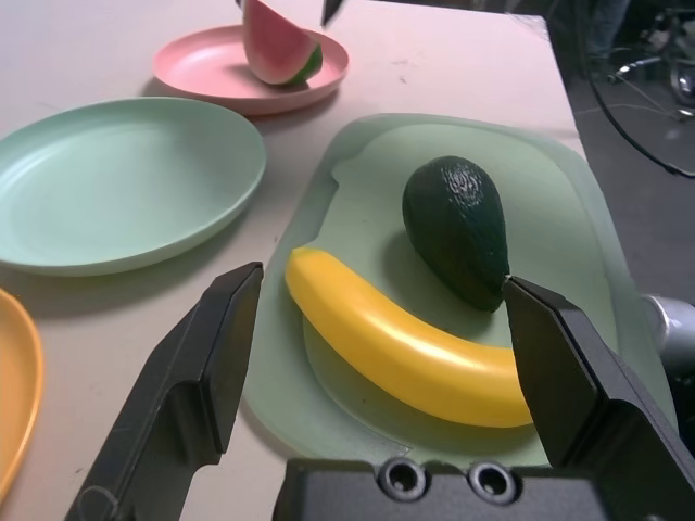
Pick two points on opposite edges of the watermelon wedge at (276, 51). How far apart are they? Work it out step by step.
Actual span ≈ 7.5 cm
Edge pixels: (243, 28), (312, 75)
Span in pixels = √((312 - 243)² + (75 - 28)²) = 83 px
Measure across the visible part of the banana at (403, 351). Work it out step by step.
Actual span ≈ 3.6 cm
Edge pixels: (383, 390), (420, 320)
Span in pixels = √((420 - 383)² + (390 - 320)²) = 79 px
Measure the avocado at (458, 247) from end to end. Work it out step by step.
Actual span ≈ 8.5 cm
Edge pixels: (442, 158), (469, 303)
Span in pixels = √((469 - 442)² + (303 - 158)²) = 147 px
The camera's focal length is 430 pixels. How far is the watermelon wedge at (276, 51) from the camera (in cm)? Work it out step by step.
Distance from the camera = focal length × actual span / span in pixels = 430 × 7.5 / 83 = 38.9 cm
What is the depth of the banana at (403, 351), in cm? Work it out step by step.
Distance from the camera = focal length × actual span / span in pixels = 430 × 3.6 / 79 = 19.6 cm
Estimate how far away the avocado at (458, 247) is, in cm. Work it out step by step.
Distance from the camera = focal length × actual span / span in pixels = 430 × 8.5 / 147 = 24.9 cm
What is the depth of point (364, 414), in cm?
19.7
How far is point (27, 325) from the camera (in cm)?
20.3
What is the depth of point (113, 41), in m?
0.508
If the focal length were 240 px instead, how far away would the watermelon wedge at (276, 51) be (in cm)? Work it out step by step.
Distance from the camera = focal length × actual span / span in pixels = 240 × 7.5 / 83 = 21.7 cm
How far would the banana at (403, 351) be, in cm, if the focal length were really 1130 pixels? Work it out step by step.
Distance from the camera = focal length × actual span / span in pixels = 1130 × 3.6 / 79 = 51.5 cm
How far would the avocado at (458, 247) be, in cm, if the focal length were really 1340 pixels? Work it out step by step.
Distance from the camera = focal length × actual span / span in pixels = 1340 × 8.5 / 147 = 77.5 cm
